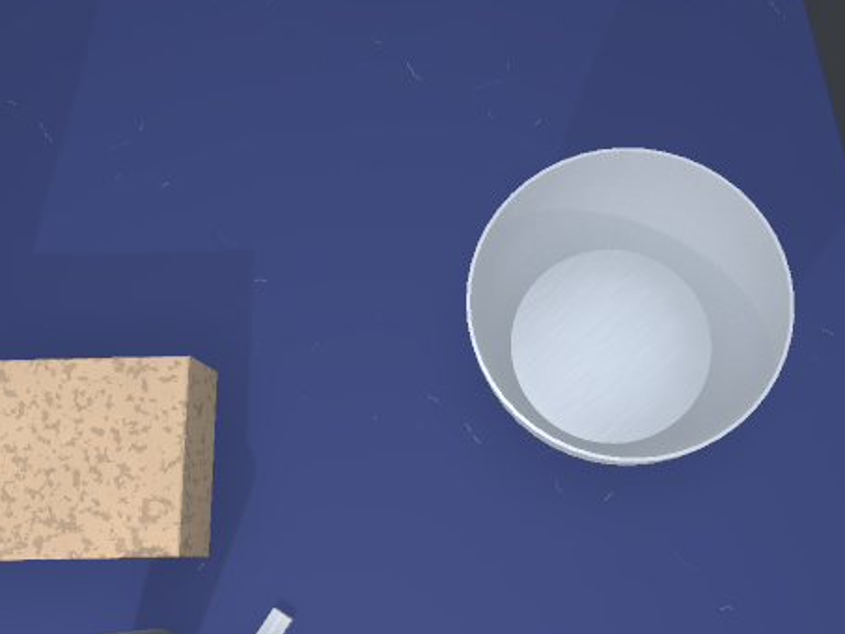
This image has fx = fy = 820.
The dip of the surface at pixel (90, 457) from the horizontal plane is 0 deg.
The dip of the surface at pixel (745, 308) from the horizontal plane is 76 deg.
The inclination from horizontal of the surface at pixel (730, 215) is 86 deg.
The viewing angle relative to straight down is 18 deg.
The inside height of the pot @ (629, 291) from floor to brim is 7 centimeters.
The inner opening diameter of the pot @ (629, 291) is 13 centimeters.
